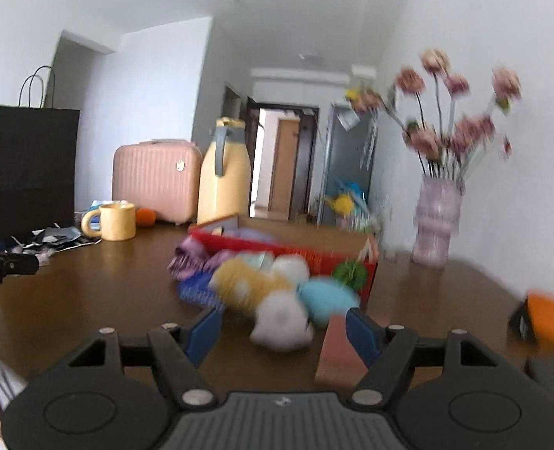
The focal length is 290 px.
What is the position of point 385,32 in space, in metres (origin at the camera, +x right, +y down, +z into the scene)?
(1.119, -2.074, 2.411)

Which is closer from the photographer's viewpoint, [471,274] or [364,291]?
[364,291]

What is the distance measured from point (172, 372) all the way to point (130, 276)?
429 millimetres

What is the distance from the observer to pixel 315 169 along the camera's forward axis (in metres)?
4.919

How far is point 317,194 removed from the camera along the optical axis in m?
4.911

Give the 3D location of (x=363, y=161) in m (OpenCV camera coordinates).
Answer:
(0.990, -0.741, 3.187)

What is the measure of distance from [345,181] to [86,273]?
2.906 m

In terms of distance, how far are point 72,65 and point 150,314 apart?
4679mm

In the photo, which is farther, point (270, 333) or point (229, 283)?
point (229, 283)

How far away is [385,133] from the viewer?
2.627 m

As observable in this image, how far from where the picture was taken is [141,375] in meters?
0.217

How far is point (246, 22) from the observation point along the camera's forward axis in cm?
282.0

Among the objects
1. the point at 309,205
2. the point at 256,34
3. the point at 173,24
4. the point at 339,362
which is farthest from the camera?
the point at 309,205

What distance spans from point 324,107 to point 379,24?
244.4 cm

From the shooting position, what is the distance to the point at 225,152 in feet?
2.365

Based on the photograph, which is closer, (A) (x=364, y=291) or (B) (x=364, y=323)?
(B) (x=364, y=323)

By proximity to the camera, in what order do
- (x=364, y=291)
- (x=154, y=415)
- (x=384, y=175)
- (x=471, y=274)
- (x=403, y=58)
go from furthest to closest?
(x=384, y=175)
(x=403, y=58)
(x=471, y=274)
(x=364, y=291)
(x=154, y=415)

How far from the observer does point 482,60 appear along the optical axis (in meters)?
0.715

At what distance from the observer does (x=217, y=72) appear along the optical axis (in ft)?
10.704

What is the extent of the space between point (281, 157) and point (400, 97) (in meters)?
3.372

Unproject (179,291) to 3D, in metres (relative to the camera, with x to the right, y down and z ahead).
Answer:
(-0.140, 0.094, 0.391)

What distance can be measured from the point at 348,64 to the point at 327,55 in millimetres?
395

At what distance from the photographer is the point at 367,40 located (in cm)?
273.4
